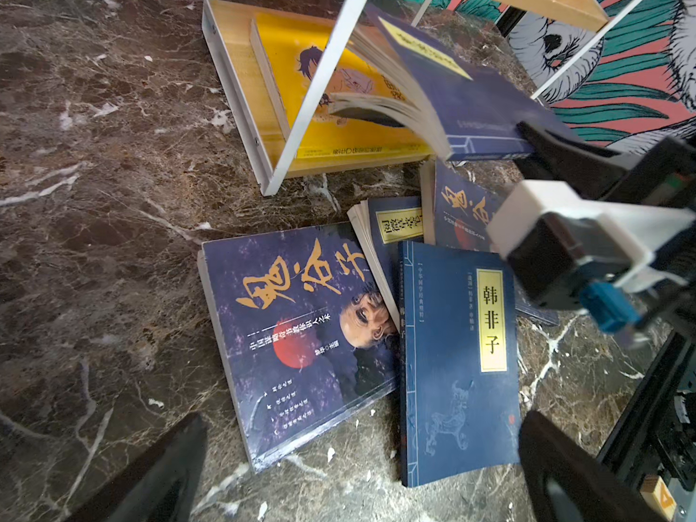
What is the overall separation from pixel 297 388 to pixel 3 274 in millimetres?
198

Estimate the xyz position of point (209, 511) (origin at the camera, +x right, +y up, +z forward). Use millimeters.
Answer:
(-86, -145, 210)

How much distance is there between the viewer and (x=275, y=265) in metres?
0.258

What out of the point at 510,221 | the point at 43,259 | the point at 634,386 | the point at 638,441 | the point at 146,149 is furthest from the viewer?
the point at 634,386

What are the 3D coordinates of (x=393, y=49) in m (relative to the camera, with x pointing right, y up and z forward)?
(0.028, 0.119, 0.187)

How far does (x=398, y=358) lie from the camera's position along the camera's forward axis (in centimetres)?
29.0

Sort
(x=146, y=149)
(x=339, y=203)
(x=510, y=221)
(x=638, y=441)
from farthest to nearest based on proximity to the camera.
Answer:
(x=638, y=441)
(x=339, y=203)
(x=146, y=149)
(x=510, y=221)

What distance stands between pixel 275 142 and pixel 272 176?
0.035 metres

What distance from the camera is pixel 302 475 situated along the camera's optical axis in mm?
238

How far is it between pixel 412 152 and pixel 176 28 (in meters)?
0.278

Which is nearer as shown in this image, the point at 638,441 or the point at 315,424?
the point at 315,424

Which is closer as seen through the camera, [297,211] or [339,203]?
[297,211]

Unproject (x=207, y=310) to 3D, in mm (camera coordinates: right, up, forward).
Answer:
(-106, -35, 251)

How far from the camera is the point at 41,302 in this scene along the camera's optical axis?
213 mm

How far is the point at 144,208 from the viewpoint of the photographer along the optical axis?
25.8 centimetres

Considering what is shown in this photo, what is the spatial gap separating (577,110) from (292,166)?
29.46 inches

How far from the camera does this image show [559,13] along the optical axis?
23.7 cm

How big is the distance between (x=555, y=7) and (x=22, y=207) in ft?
1.332

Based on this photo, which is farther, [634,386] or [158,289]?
[634,386]

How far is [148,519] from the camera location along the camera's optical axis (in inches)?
3.10

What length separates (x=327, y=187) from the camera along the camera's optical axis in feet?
1.121

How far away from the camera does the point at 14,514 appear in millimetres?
179

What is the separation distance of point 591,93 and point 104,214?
2.930 ft
